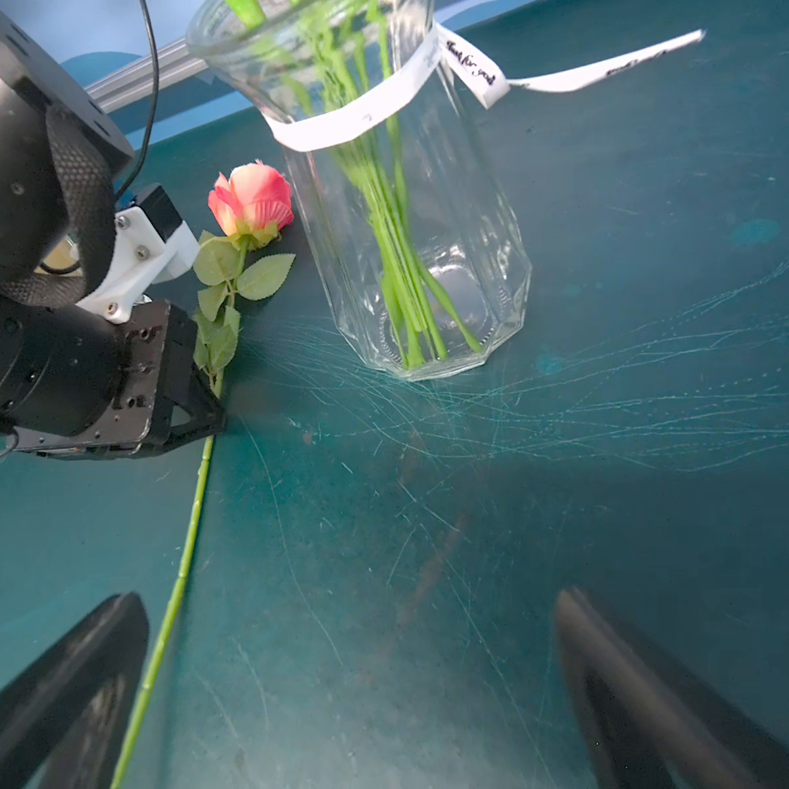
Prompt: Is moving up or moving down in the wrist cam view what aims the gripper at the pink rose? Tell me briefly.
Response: It's up.

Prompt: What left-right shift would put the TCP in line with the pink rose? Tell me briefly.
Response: I'd say 7.7 cm to the left.

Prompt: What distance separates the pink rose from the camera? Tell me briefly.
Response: The depth is 36.3 cm.

